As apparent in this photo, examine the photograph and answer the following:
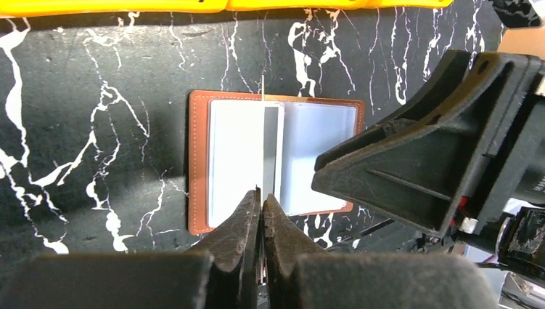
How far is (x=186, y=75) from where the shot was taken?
0.21 m

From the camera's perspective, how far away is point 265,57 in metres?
0.24

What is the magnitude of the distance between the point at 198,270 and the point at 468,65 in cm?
22.1

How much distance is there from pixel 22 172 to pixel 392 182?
0.21 m

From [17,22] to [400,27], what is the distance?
318 mm

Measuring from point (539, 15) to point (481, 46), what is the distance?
29.9 cm

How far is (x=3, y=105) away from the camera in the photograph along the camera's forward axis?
0.16 meters

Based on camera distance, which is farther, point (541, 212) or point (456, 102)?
point (541, 212)

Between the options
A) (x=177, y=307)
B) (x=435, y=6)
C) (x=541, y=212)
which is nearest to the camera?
(x=177, y=307)

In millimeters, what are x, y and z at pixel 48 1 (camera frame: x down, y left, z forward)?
(-68, 100, 137)

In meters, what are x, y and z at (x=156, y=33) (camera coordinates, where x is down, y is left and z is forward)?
(-0.075, 0.073, 0.195)

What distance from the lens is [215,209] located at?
23.0 cm

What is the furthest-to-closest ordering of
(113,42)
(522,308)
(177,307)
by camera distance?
(522,308) > (113,42) > (177,307)

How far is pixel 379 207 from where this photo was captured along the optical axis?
0.19 meters

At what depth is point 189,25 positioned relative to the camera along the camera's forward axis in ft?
0.68

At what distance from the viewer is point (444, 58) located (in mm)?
208

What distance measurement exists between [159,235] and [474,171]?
200mm

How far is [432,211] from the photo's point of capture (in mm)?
184

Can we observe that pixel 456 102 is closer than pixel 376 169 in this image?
Yes

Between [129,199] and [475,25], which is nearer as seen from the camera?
[129,199]

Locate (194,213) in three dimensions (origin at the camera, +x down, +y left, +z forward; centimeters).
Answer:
(4.3, 5.7, 22.5)

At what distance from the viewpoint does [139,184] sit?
20.6 centimetres

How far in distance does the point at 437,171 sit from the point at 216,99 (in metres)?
0.15
